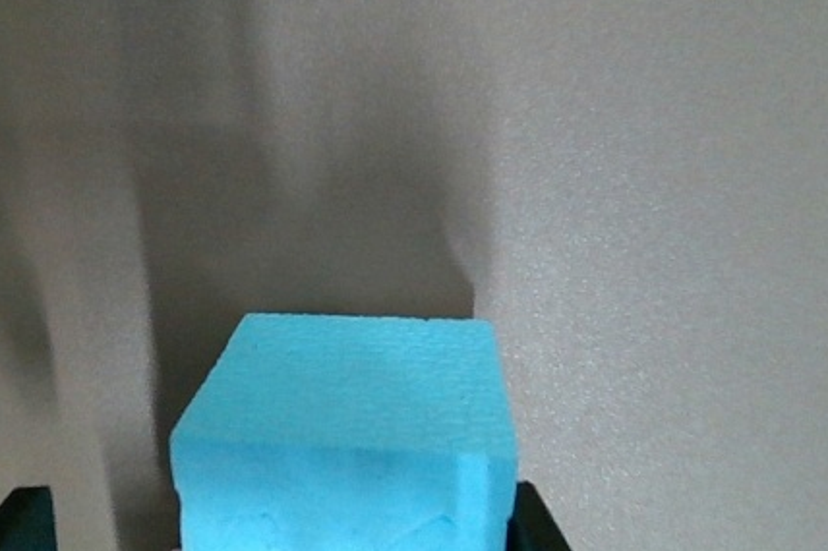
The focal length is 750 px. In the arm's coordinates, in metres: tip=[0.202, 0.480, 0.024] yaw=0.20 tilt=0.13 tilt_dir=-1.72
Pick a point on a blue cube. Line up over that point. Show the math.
Blue cube: pixel (341, 532)
Going straight down, the gripper lands at: (275, 495)
Offset right in the picture: about 0.015 m
Offset up in the picture: about 0.013 m (measured in the arm's xy plane; from this camera angle, the point appears below the landing spot)
Picture right, in the arm's axes = (cos(yaw), sin(yaw)) = (cos(0.20), sin(0.20)) = (0.980, 0.199)
Picture up, in the arm's axes = (-sin(yaw), cos(yaw)) = (-0.199, 0.980)
Move = offset right * picture right + offset up * picture up = 0.015 * (0.980, 0.199) + 0.013 * (-0.199, 0.980) = (0.012, 0.016) m
New position = tip + move = (0.202, 0.480) + (0.012, 0.016) = (0.214, 0.496) m
Length of the move = sqrt(0.012^2 + 0.016^2) = 0.02000 m
Lined up before the move (within 0.02 m)? 0.02000 >= 0.02, so no
